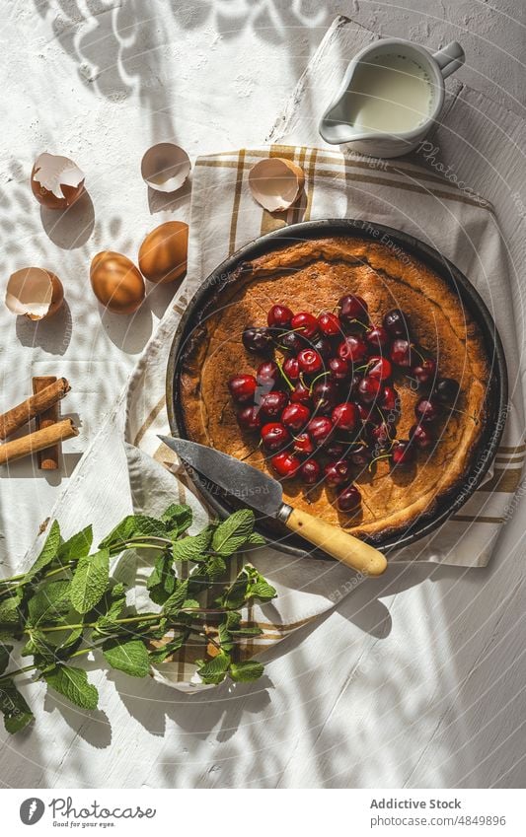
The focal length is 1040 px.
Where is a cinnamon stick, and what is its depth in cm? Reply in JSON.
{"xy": [46, 421], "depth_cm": 91.3}
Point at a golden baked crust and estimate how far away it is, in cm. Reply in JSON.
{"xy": [316, 293], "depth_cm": 86.5}
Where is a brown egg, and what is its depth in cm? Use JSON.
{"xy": [116, 282], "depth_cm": 89.6}
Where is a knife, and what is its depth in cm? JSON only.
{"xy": [275, 507], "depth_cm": 83.7}
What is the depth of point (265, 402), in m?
0.856
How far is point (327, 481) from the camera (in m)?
0.859
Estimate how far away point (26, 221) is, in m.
0.936
